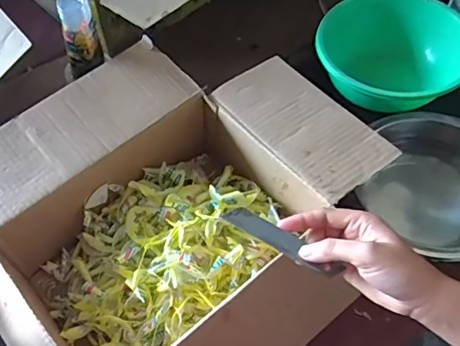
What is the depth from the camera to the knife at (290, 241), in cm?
39.2
